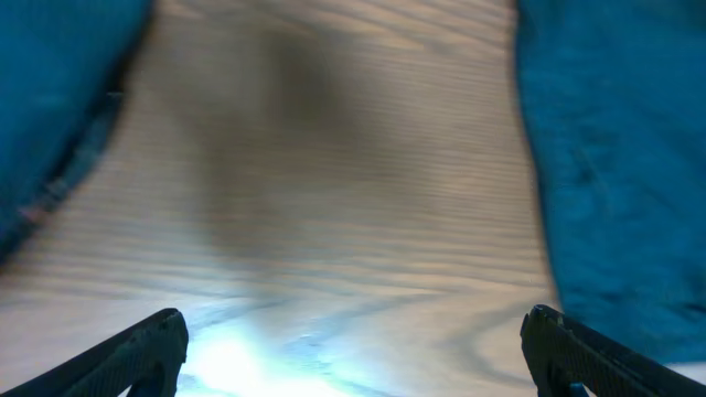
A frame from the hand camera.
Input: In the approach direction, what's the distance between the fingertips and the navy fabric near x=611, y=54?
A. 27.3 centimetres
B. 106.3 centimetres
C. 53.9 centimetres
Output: A.
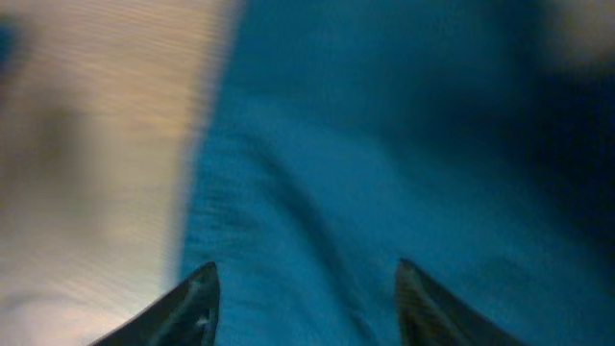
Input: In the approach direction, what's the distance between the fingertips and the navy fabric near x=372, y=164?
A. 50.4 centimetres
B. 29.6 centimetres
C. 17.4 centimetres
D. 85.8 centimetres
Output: C.
